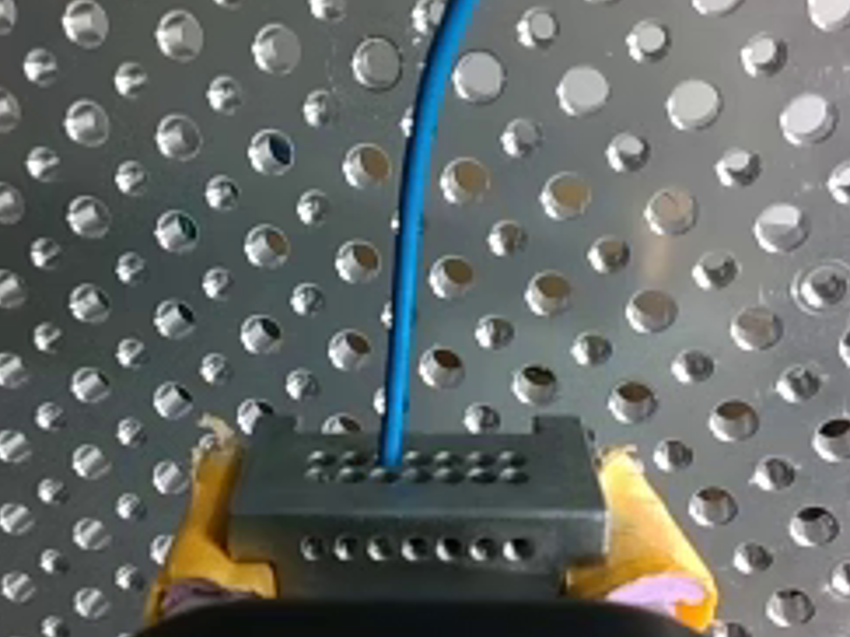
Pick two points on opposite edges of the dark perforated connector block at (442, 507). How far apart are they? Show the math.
Actual size ≈ 3.9 cm
Edges: (232, 507), (603, 507)
Apparent size = 603 − 232 = 371 px
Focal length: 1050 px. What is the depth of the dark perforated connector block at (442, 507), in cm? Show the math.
Distance from the camera = focal length × actual size / apparent size = 1050 × 3.9 / 371 = 11.0 cm
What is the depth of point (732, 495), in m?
0.219
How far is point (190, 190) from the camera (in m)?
0.220
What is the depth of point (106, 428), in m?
0.246
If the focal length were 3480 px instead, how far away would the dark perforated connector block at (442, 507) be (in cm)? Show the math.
Distance from the camera = focal length × actual size / apparent size = 3480 × 3.9 / 371 = 36.6 cm
